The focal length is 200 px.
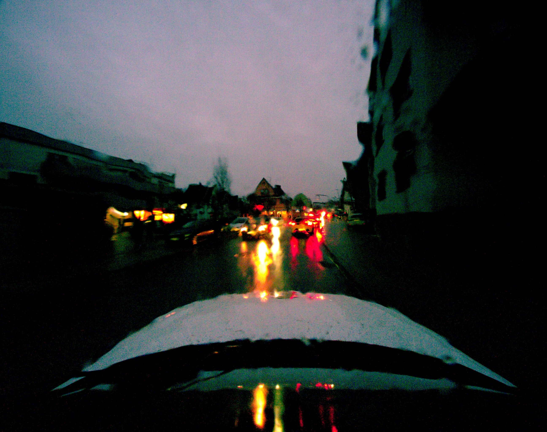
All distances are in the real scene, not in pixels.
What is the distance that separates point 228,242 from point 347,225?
450 inches

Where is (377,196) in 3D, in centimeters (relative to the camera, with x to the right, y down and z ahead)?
(606, -113, 1246)

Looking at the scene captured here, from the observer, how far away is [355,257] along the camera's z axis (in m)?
7.00

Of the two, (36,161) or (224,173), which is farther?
(36,161)

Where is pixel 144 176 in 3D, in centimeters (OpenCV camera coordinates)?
(-2190, -631, 3364)

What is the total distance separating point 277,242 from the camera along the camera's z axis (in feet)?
39.0

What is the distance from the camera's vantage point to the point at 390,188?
8.96 m

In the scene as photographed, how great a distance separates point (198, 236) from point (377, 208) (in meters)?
10.9

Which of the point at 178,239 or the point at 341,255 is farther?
the point at 178,239

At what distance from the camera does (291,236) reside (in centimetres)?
1572

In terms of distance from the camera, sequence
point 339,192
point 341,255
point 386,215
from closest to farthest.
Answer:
point 341,255 → point 386,215 → point 339,192

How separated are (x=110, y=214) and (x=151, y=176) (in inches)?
1100

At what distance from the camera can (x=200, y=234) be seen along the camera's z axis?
12.2 m

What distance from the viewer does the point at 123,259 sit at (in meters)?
7.99

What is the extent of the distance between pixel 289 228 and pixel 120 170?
28088 mm

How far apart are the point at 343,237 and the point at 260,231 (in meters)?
5.90

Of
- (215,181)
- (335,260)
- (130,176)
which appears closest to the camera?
(335,260)

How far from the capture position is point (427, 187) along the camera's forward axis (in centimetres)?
524

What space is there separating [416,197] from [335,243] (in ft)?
16.4

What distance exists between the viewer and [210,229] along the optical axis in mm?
13305

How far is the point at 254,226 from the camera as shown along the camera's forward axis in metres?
15.3

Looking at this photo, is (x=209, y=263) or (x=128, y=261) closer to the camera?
(x=209, y=263)

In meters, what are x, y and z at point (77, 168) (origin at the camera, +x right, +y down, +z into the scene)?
(-21.96, -5.03, 22.51)
